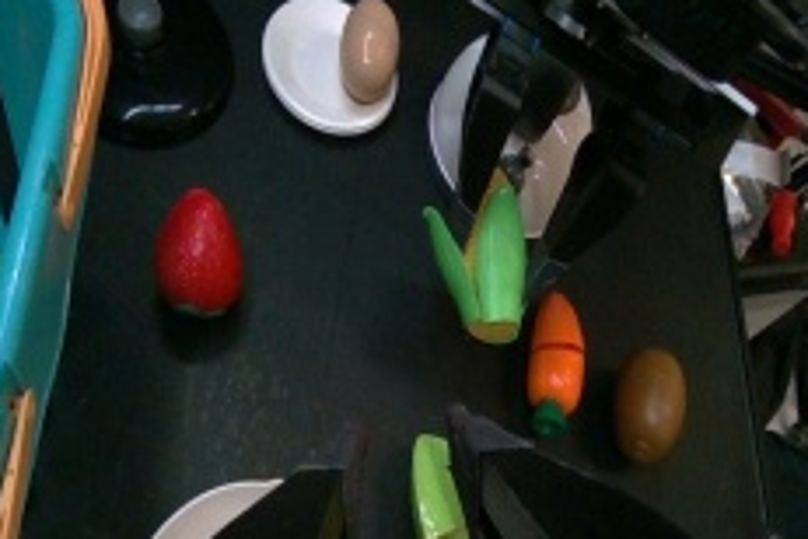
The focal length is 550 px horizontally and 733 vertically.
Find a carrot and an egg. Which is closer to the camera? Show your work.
Carrot: pixel (561, 358), depth ~ 36.3 cm
Egg: pixel (369, 47), depth ~ 40.4 cm
Compare the depths: 36.3 < 40.4
Answer: carrot
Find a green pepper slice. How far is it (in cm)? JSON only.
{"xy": [445, 526], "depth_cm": 30.1}
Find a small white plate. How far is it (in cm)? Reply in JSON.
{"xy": [327, 61], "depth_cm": 43.2}
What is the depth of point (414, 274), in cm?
39.1
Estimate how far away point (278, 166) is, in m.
0.39
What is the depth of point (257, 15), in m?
0.43
